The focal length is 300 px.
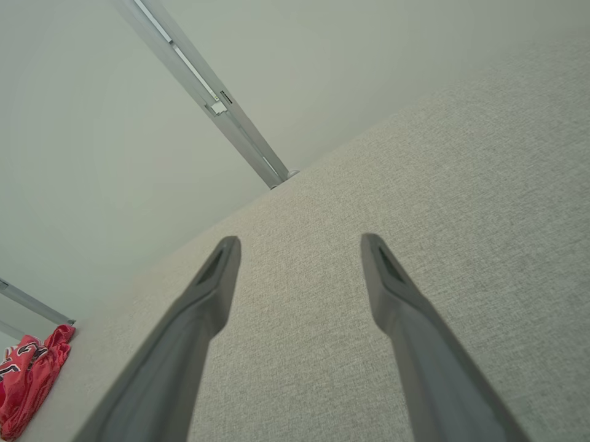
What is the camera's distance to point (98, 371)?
0.40 metres

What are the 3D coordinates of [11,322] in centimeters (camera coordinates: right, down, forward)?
(-96.7, 34.8, 98.5)

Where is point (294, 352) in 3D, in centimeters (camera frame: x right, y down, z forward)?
(0.0, 10.3, 23.8)

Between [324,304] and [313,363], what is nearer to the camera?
[313,363]

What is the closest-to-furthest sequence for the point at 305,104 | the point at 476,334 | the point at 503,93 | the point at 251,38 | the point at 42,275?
the point at 476,334 < the point at 503,93 < the point at 251,38 < the point at 305,104 < the point at 42,275

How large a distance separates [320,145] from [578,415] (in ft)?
2.37

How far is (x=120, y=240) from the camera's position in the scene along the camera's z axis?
93.4cm

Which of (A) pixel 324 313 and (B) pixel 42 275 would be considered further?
(B) pixel 42 275

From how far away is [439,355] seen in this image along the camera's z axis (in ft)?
0.21

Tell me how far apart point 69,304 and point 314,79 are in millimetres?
1154

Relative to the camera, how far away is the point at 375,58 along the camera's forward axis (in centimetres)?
67.7

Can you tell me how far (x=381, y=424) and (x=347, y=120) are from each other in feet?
2.27

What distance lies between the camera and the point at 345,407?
0.19 metres

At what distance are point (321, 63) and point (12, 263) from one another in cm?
115.0

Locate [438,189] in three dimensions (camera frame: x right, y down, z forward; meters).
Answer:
(0.127, -0.028, 0.269)

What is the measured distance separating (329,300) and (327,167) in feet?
0.77

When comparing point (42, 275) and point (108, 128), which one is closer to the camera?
point (108, 128)

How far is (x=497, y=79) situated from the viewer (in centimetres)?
34.6

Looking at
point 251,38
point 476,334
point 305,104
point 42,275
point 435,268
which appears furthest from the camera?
point 42,275

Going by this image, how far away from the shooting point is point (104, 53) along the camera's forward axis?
643mm

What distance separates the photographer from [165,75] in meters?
0.68

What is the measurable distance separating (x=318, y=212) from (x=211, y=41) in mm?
527

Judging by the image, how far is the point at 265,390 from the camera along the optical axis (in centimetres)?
23.1
